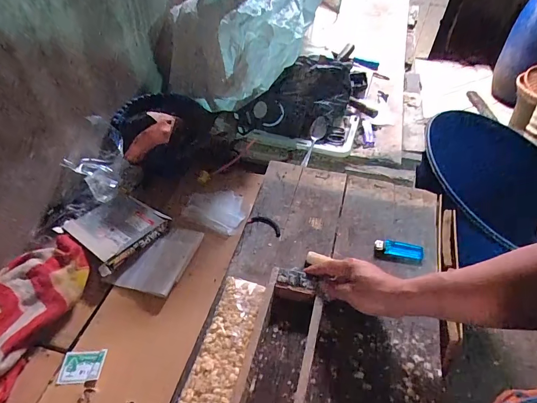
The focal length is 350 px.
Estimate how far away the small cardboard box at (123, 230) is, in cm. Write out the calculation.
Edge pixels: (99, 271), (170, 217)
Physical size: about 17.5 cm
Size in the image = sqrt((170 - 99)^2 + (271 - 217)^2) = 89 px
Depth = focal length * physical size / size in the image = 350 * 17.5 / 89 = 68.8 cm
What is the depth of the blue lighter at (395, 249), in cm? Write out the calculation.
Edge pixels: (374, 245), (423, 254)
Physical size: about 8.9 cm
Size in the image = sqrt((423 - 374)^2 + (254 - 245)^2) = 50 px
Depth = focal length * physical size / size in the image = 350 * 8.9 / 50 = 62.3 cm
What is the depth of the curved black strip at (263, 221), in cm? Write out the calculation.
Edge pixels: (247, 221), (280, 235)
Physical size: about 7.0 cm
Size in the image = sqrt((280 - 247)^2 + (235 - 221)^2) = 36 px
Depth = focal length * physical size / size in the image = 350 * 7.0 / 36 = 68.1 cm
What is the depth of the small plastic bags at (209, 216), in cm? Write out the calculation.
Edge pixels: (181, 213), (245, 213)
Physical size: about 13.6 cm
Size in the image = 245 - 181 = 64 px
Depth = focal length * physical size / size in the image = 350 * 13.6 / 64 = 74.4 cm
